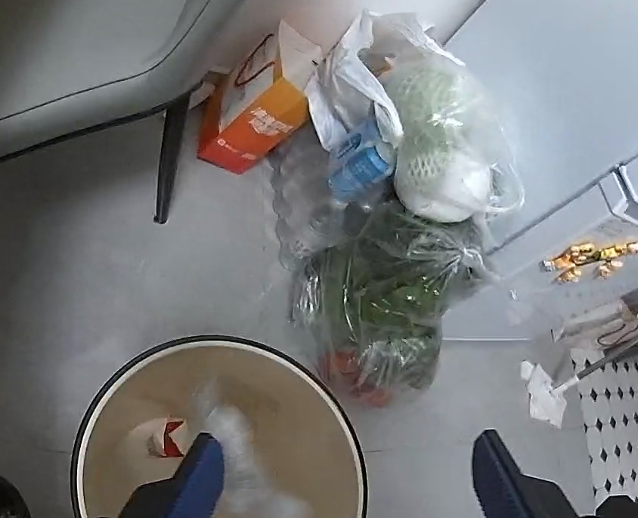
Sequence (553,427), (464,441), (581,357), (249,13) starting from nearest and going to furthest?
(249,13)
(464,441)
(553,427)
(581,357)

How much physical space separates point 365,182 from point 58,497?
70.6 cm

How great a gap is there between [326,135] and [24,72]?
0.527m

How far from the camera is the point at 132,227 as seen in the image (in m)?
0.833

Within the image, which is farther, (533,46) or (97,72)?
(533,46)

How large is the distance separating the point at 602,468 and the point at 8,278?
63.82 inches

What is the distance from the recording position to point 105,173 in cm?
84.9

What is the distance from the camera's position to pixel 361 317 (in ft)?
2.487

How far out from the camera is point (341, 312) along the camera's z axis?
0.778 meters

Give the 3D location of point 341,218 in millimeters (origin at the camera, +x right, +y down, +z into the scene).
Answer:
(38, -71, 807)

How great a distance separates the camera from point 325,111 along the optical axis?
799 mm

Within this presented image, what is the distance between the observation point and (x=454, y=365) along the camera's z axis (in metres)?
1.038

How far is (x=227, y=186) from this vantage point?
973 mm

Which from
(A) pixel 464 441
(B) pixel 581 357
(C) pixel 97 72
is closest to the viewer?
(C) pixel 97 72

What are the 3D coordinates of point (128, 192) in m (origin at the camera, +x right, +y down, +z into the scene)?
(-0.373, -0.139, 0.859)

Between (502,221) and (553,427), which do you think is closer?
(502,221)

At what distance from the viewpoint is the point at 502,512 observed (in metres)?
0.082

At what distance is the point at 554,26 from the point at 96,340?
93.9cm

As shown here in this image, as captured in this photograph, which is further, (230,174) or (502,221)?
(230,174)

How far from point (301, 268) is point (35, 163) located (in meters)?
0.580

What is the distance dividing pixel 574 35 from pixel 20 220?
39.53 inches

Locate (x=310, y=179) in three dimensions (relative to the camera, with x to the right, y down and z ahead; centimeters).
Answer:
(-1.7, -15.1, 87.2)

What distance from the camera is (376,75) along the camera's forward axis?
751mm
